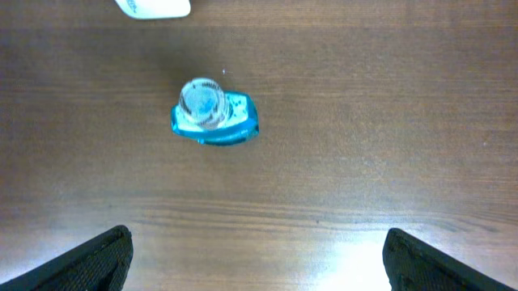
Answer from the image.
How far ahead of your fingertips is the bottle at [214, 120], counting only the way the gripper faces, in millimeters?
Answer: 122mm in the pointing direction.
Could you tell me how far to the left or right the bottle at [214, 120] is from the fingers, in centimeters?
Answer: Something like 3.3cm to the left.
